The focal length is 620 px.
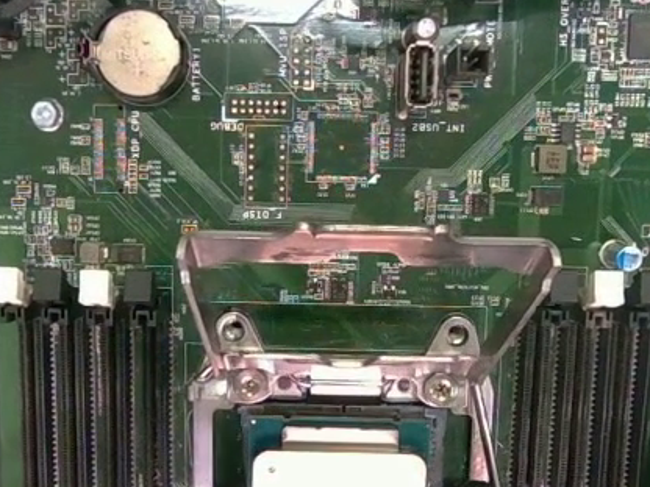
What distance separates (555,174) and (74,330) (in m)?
0.127

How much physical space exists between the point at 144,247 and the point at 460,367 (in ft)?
0.281

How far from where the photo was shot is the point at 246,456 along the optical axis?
152 millimetres

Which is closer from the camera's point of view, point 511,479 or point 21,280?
point 21,280

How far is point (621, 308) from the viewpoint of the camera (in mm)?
149

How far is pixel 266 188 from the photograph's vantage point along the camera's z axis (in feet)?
0.511

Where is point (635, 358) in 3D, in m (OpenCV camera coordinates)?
(0.078, 0.029, 0.155)

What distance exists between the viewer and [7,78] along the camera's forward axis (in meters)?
0.152

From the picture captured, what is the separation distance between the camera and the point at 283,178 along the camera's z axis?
0.511 feet

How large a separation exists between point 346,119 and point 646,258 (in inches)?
3.32

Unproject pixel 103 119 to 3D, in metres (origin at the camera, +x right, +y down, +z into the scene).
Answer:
(-0.055, -0.031, 0.154)

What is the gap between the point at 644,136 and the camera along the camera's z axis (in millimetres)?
157

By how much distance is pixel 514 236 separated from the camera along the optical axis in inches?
6.22

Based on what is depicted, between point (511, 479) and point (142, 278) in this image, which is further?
point (511, 479)

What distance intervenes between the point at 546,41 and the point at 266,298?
9.4 cm

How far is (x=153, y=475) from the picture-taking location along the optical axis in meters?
0.158

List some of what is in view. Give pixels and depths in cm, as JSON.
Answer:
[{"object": "green board", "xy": [546, 100], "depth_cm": 15.6}, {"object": "round coin battery", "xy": [139, 49], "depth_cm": 14.7}]
